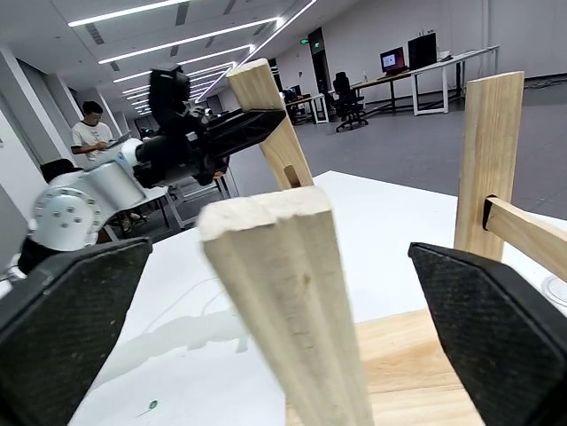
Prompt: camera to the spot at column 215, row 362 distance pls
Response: About 33.6 cm.

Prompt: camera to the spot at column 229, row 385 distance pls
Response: About 30.3 cm from the camera.

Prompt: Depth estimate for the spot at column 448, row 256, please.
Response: Roughly 7.8 cm from the viewpoint.

